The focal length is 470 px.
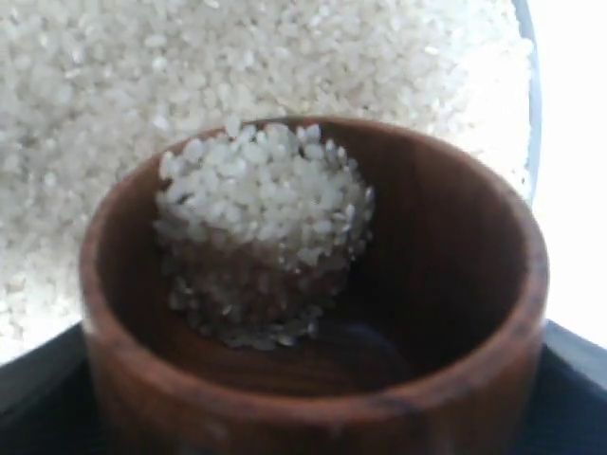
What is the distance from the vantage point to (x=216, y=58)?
0.12 m

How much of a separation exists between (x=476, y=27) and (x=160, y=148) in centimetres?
9.9

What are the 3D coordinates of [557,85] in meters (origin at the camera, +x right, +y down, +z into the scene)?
(0.111, -0.054, 0.206)

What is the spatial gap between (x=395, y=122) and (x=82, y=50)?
0.08 metres

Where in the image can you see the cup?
(446, 247)

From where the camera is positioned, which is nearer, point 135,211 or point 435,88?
point 135,211

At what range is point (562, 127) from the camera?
0.701ft

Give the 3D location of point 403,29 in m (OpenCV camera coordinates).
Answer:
(0.028, -0.050, 0.131)

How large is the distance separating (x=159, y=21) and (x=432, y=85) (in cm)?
7.8

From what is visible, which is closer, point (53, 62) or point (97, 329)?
point (97, 329)

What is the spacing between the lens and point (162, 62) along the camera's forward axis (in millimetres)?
111

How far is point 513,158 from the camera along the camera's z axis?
6.29 inches

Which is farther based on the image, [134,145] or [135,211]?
[134,145]

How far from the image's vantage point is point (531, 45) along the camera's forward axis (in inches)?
5.96

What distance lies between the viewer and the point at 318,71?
127mm

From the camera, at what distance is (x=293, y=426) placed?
5.8 centimetres

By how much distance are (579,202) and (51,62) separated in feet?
0.76

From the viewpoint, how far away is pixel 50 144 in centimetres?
10.8
